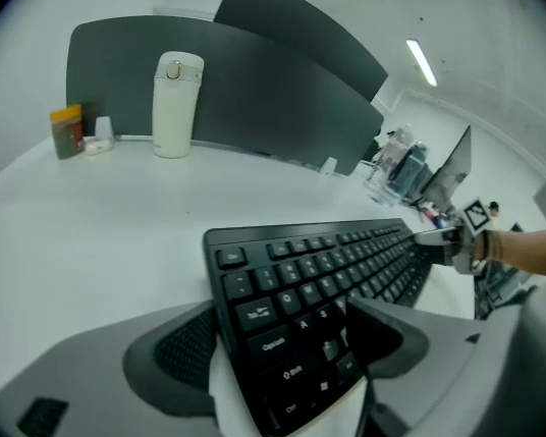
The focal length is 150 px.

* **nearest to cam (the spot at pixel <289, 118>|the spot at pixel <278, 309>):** the spot at pixel <278, 309>
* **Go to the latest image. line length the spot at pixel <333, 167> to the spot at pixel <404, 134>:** 309 millimeters
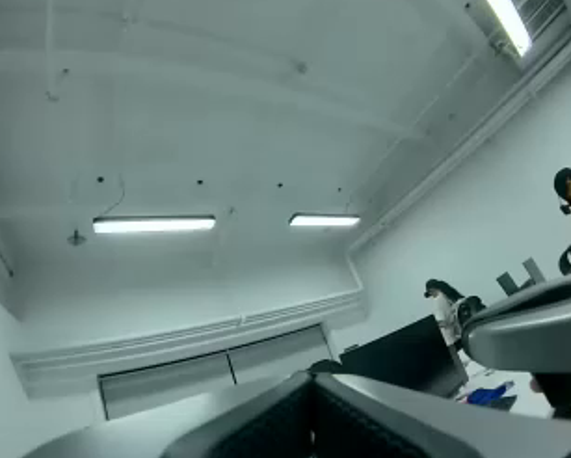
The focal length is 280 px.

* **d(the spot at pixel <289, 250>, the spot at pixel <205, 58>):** 3252 millimeters
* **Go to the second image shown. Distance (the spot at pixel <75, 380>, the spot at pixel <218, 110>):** 3537 millimeters
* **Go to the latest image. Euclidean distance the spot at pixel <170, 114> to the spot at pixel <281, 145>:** 1280 millimeters
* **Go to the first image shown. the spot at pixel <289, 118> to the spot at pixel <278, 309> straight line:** 368 millimeters
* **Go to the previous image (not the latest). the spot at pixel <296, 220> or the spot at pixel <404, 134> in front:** the spot at pixel <296, 220>
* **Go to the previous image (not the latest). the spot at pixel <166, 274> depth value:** 102 millimeters
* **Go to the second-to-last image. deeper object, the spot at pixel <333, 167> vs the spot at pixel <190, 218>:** the spot at pixel <333, 167>
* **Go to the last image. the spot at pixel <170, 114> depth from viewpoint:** 2371 millimeters
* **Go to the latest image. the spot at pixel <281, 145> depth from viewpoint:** 3154 millimeters
